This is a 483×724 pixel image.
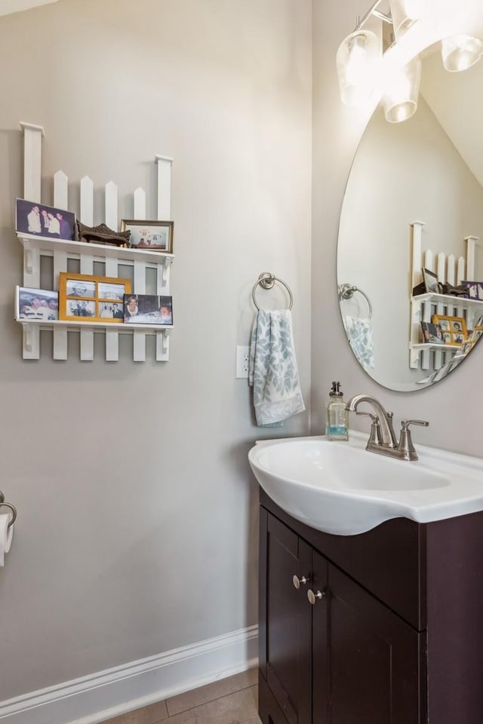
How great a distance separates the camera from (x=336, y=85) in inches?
58.6

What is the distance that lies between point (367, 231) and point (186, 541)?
1.36 meters

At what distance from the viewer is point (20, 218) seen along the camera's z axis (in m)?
1.05

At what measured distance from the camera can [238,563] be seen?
1497mm

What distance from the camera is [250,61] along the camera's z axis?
1505 millimetres

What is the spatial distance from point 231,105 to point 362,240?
784mm

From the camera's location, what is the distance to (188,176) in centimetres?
140

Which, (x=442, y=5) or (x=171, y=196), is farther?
(x=171, y=196)

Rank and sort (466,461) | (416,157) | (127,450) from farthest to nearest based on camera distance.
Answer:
(127,450) > (416,157) > (466,461)

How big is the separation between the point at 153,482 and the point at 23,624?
0.58m

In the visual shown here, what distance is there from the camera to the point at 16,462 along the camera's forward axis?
46.3 inches

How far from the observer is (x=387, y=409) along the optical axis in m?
1.20

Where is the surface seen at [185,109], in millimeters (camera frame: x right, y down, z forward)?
(-217, -975, 1396)

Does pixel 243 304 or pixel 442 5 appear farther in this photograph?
pixel 243 304

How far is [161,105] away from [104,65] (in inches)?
8.4

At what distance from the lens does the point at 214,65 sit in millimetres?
1440

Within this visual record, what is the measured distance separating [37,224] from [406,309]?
1155 mm

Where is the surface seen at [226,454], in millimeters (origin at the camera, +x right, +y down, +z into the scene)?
(-63, 378, 1478)

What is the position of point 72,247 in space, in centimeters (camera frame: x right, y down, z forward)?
(-54, -37, 116)

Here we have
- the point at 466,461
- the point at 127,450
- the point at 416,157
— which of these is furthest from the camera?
the point at 127,450

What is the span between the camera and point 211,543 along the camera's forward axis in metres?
1.45

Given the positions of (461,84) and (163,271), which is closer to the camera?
(461,84)

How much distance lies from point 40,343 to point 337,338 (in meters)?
1.09
